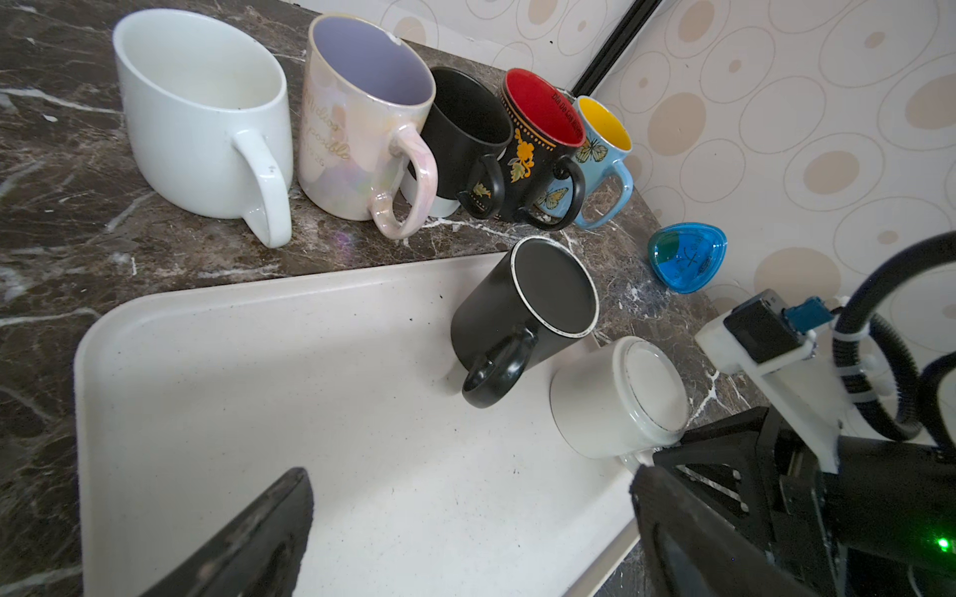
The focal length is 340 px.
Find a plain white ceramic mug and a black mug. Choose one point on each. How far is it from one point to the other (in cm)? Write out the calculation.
Plain white ceramic mug: at (200, 77), depth ≈ 22.7 cm
Black mug: at (529, 312), depth ≈ 21.8 cm
Difference in the image plane ≈ 26.7 cm
Depth difference = 22.7 - 21.8 = 0.9 cm
Straight-line distance = sqrt(difference in the image plane^2 + depth difference^2) = sqrt(26.7^2 + 0.9^2) = 26.7 cm
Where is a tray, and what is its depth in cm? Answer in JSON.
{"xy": [237, 382], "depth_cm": 20.4}
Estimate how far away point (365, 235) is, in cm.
30.3
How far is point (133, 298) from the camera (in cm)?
20.1
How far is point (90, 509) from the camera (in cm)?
14.9
